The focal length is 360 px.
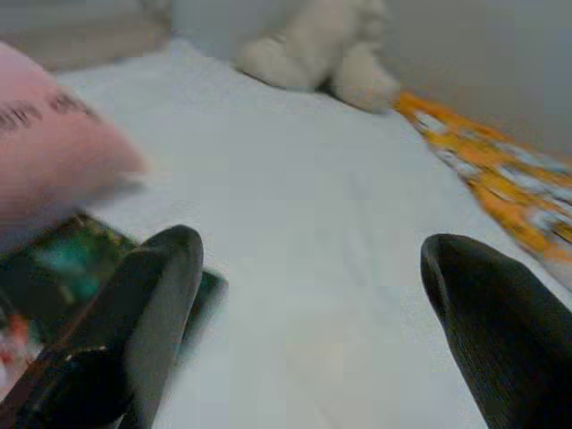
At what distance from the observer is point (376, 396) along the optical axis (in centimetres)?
26.4

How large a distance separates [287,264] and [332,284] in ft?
0.16

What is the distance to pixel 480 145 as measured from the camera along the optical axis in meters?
1.01

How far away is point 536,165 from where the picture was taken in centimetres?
101.7

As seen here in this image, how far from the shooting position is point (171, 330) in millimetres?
78

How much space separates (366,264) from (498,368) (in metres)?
0.34

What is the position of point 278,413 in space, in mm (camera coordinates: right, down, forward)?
(-4, 128, 232)

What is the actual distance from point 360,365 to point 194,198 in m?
0.24

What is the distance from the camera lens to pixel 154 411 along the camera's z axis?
0.236 feet

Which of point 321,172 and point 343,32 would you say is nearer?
point 321,172

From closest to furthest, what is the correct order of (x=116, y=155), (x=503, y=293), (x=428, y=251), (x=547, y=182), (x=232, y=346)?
(x=503, y=293) → (x=428, y=251) → (x=232, y=346) → (x=116, y=155) → (x=547, y=182)

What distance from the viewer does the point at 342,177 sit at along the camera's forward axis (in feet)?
1.91

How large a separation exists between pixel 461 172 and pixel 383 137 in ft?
0.61

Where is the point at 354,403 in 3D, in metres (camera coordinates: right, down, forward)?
(0.048, 0.133, 0.254)

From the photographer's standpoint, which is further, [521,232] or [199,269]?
[521,232]

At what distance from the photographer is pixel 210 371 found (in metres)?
0.24

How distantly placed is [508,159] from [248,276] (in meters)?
0.93

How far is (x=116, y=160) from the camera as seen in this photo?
1.132ft

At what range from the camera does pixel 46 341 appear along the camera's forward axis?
8.59 inches

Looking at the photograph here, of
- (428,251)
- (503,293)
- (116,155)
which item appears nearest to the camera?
(503,293)

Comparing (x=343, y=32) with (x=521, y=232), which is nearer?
(x=521, y=232)

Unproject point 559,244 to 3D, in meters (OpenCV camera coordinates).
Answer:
(0.434, 0.050, 0.575)

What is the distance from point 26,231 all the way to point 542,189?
37.27 inches
